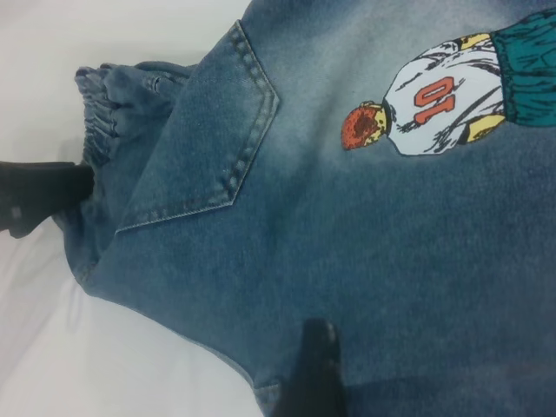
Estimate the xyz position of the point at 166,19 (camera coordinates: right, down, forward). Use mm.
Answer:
(-99, -179, 492)

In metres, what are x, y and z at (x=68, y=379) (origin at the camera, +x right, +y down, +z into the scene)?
(-0.163, 0.133, 0.425)

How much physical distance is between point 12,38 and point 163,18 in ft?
0.824

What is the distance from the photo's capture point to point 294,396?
0.093 metres

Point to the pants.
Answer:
[365, 226]

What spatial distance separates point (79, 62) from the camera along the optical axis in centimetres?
55.3

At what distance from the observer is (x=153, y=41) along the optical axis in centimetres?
49.3

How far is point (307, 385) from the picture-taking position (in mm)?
96

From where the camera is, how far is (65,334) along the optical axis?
440 mm

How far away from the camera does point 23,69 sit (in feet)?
1.974

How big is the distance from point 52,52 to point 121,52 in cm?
11.7

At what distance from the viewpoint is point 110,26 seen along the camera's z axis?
542mm

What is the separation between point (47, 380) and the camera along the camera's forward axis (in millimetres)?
437
